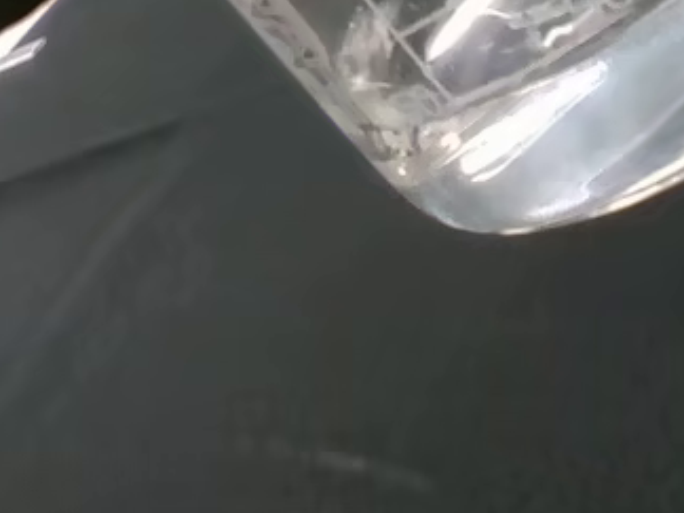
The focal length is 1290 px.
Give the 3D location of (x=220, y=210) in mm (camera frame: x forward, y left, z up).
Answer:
(450, 42, 16)

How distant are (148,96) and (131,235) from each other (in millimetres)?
137

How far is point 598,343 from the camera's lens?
0.972 ft

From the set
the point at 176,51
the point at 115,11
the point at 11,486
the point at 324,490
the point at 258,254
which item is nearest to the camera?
the point at 324,490

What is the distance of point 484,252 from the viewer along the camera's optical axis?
0.35 meters

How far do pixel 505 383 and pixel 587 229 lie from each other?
55 mm

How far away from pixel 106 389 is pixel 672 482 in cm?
18.7

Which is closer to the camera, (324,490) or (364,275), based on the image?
(324,490)

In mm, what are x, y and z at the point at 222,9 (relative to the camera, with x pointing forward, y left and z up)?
(639, 59, 123)

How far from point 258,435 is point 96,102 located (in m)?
0.33

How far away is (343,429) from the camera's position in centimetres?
31.4

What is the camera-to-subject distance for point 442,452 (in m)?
0.29

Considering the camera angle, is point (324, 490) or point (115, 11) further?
point (115, 11)

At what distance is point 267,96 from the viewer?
1.689 feet

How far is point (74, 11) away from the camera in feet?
2.58

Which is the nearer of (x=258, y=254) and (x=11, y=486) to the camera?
(x=11, y=486)

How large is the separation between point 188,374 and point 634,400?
140 mm

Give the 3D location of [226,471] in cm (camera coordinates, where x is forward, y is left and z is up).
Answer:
(32.2, 2.9, -5.4)

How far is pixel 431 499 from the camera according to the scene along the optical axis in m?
0.28

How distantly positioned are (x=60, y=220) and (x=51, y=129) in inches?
4.62

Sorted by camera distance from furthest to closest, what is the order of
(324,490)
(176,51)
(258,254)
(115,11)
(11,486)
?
(115,11), (176,51), (258,254), (11,486), (324,490)

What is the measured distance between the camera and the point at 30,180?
575 mm

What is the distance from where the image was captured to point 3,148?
632 millimetres
